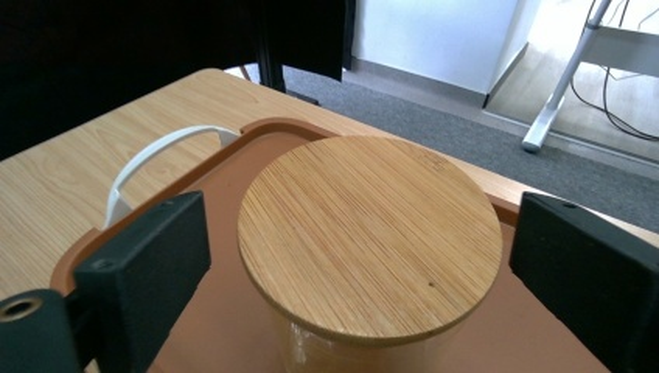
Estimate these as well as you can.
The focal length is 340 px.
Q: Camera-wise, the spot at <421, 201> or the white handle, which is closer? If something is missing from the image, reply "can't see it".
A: spot at <421, 201>
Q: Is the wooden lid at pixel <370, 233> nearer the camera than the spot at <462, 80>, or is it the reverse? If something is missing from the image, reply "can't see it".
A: wooden lid at pixel <370, 233>
